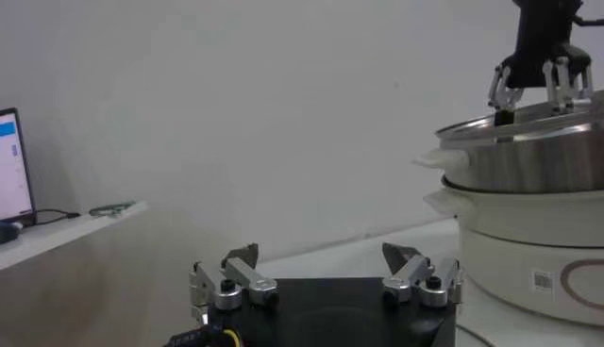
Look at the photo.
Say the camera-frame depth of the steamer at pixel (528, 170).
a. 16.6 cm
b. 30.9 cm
b.

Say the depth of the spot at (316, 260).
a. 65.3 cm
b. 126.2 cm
a.

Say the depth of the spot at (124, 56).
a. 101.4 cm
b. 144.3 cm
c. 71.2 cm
c.

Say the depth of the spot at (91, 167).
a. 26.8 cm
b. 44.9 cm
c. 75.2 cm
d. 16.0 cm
c.

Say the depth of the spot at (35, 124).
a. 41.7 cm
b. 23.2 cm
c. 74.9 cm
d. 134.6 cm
c.

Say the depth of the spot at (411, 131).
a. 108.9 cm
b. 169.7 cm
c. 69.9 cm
c.

